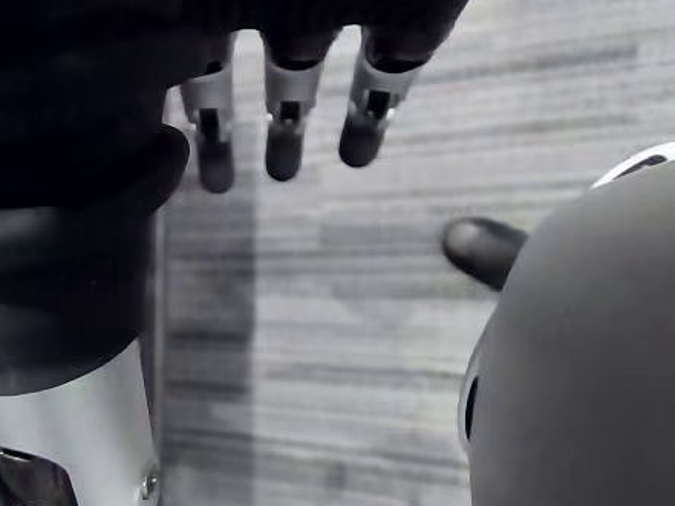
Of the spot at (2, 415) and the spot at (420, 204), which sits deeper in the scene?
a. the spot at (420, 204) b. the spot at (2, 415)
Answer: a
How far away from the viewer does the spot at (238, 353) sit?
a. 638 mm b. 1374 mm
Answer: a
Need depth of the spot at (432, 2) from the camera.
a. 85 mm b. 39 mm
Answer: a
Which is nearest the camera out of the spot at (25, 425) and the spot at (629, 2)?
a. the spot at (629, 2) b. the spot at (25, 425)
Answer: b
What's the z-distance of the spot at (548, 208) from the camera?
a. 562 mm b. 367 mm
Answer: a
